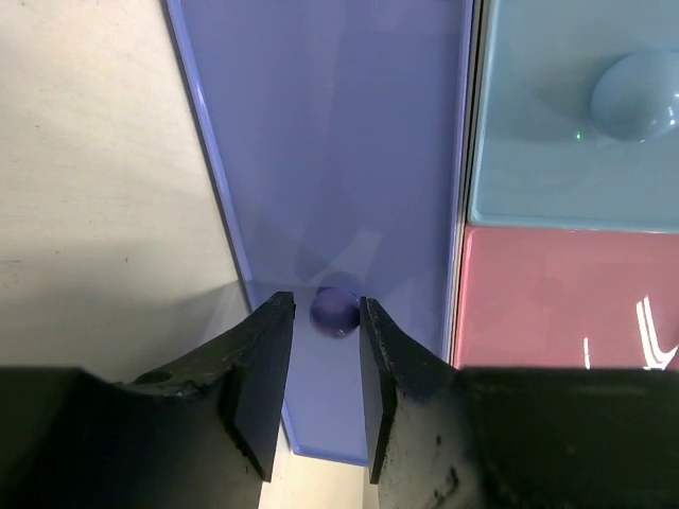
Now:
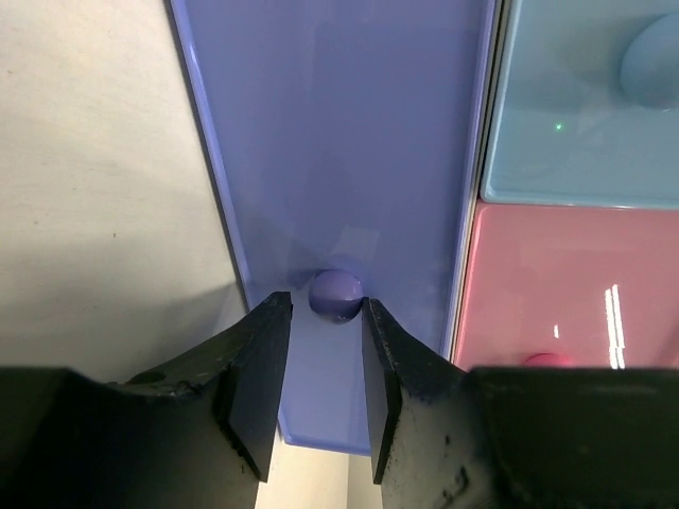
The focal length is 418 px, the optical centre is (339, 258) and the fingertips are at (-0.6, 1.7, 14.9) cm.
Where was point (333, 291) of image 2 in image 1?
[334, 306]
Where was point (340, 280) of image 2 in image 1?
[340, 297]
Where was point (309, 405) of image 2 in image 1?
[315, 418]
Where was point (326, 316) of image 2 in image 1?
[327, 331]
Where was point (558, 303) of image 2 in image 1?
[560, 319]
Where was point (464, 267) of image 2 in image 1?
[457, 281]
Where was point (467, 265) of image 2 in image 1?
[460, 281]
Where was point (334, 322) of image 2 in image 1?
[335, 337]
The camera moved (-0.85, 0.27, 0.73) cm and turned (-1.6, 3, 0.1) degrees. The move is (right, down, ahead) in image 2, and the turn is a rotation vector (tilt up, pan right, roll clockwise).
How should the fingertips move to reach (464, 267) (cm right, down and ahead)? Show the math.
Same point in image 1: (457, 281)
Lens distortion: small
Without the rotation = (457, 281) rotated by (1.6, -3, -0.1) degrees = (434, 269)
Shift in x = 434 - 464 = -30 px
Pixels from centre = 434 - 339 = 95 px
Depth = (focal length * move right - pixels from centre * move ahead) / shift = (418 * (-0.85) - 95 * 0.73) / (-30) = (-355.3 - 69.35) / (-30) = -424.65 / (-30) = 14.2 cm
Right of the camera = (x - centre x) * depth / focal length = (464 - 339) * 14.2 / 418 = 4.2 cm
Down from the camera = (y - centre y) * depth / focal length = (267 - 258) * 14.2 / 418 = 0.3 cm
From the fingertips = (right, down, depth) - fingertips = (4.2, 0.3, 14.2) - (-0.6, 1.7, 14.9) = (4.8, -1.4, -0.7) cm
Between the fingers? maybe
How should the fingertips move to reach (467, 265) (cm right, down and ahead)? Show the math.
Same point in image 1: (460, 281)
Lens distortion: small
Without the rotation = (460, 281) rotated by (1.6, -3, -0.1) degrees = (437, 269)
Shift in x = 437 - 467 = -30 px
Pixels from centre = 437 - 339 = 98 px
Depth = (focal length * move right - pixels from centre * move ahead) / shift = (418 * (-0.85) - 98 * 0.73) / (-30) = (-355.3 - 71.54) / (-30) = -426.84 / (-30) = 14.2 cm
Right of the camera = (x - centre x) * depth / focal length = (467 - 339) * 14.2 / 418 = 4.3 cm
Down from the camera = (y - centre y) * depth / focal length = (265 - 258) * 14.2 / 418 = 0.2 cm
From the fingertips = (right, down, depth) - fingertips = (4.3, 0.2, 14.2) - (-0.6, 1.7, 14.9) = (4.9, -1.5, -0.7) cm
Between the fingers? maybe
